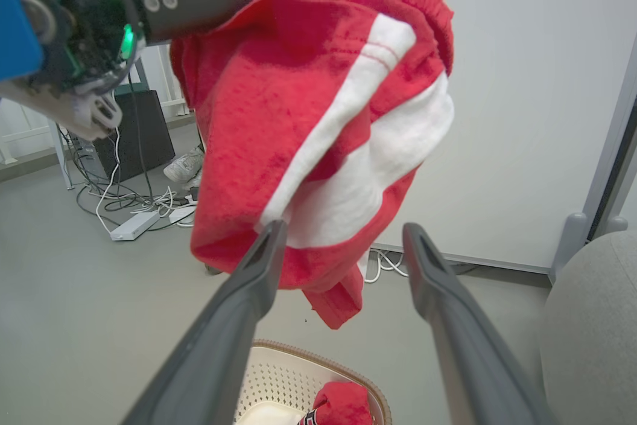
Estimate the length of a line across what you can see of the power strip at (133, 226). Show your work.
Actual size ≈ 19.9 cm
Opposite edges: (115, 240), (156, 211)
Size in the image = √((156 - 115)² + (240 - 211)²) = 50 px
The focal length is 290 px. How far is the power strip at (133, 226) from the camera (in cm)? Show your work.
Distance from the camera = focal length · actual size / size in the image = 290 · 19.9 / 50 = 115.4 cm
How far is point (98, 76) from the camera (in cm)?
14.5
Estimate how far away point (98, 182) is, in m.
1.69
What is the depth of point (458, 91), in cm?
62.0
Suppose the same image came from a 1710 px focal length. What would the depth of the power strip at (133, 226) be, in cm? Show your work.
Distance from the camera = focal length · actual size / size in the image = 1710 · 19.9 / 50 = 680.6 cm
